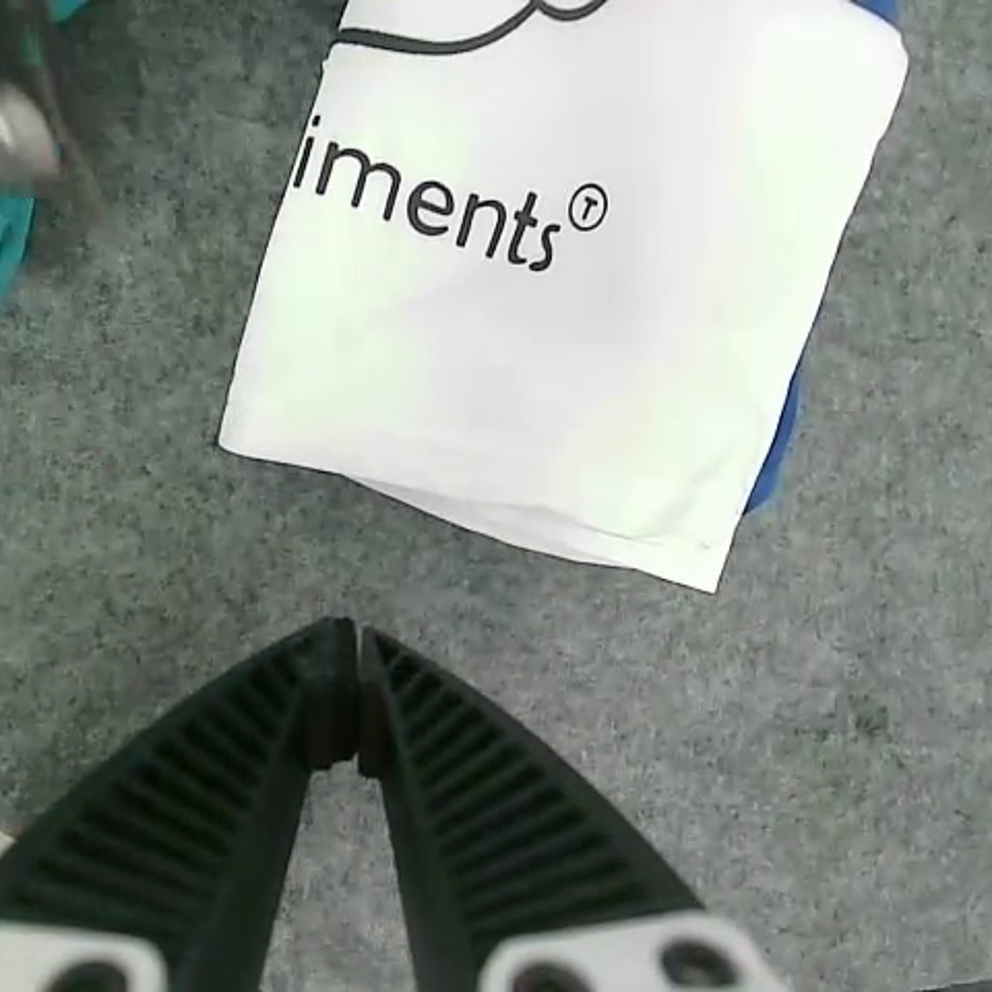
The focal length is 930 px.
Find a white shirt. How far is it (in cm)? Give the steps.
Pixel: (567, 313)
Opposite edges: (299, 147), (818, 308)
Size in the image = sqrt((818 - 299)^2 + (308 - 147)^2) = 543 px
True size ≈ 14.0 cm
Distance = focal length * true size / size in the image = 930 * 14.0 / 543 = 24.0 cm
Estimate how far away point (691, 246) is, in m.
0.245
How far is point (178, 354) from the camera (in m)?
0.255
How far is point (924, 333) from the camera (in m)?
0.310
